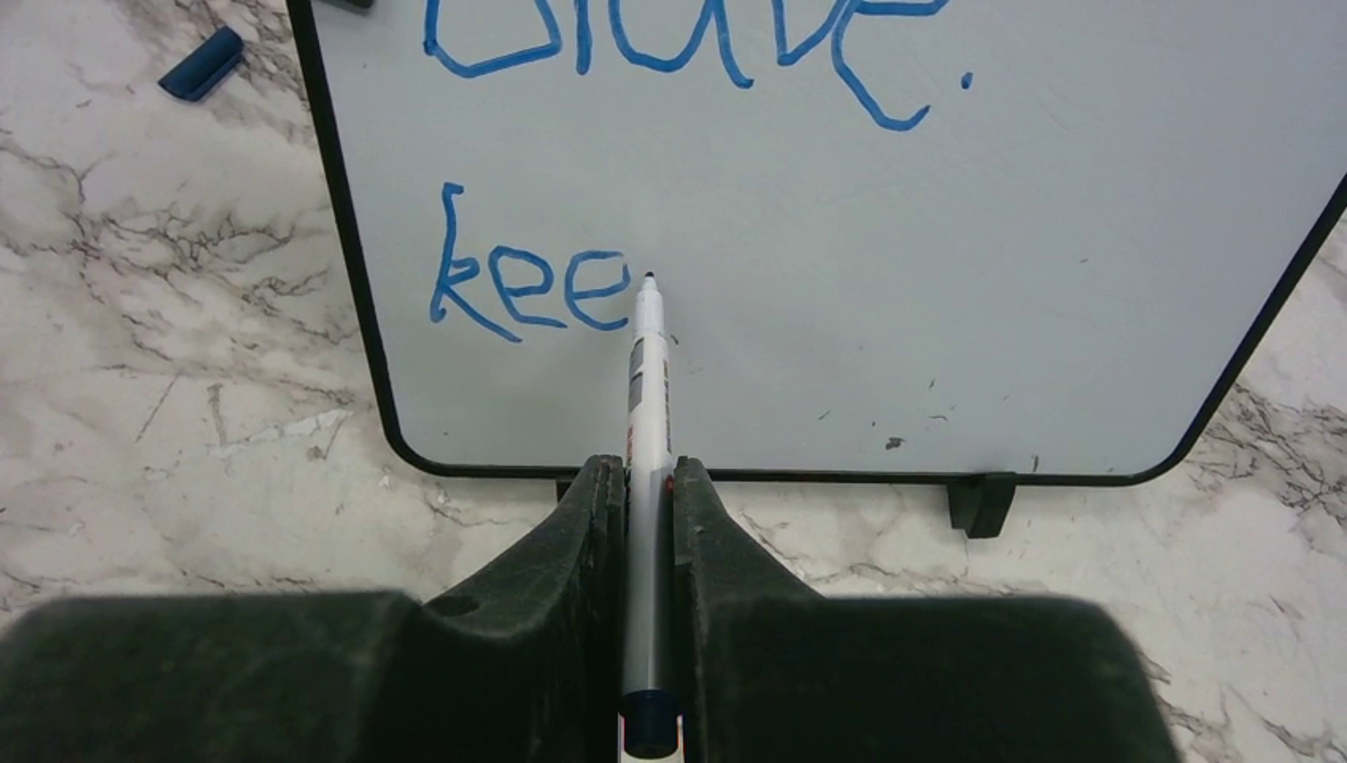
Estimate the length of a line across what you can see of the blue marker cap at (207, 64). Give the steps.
Physical size ~ 4.2 cm
Opposite edges: (173, 96), (239, 36)
Size in pixels = sqrt((239 - 173)**2 + (96 - 36)**2) = 89 px
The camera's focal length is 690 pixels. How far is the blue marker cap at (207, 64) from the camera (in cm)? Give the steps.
Depth = focal length * physical size / size in pixels = 690 * 4.2 / 89 = 32.6 cm
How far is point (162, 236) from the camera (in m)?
0.294
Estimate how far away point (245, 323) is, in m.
0.285
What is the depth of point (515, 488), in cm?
27.4
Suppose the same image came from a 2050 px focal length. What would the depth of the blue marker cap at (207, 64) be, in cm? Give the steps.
Depth = focal length * physical size / size in pixels = 2050 * 4.2 / 89 = 96.7 cm
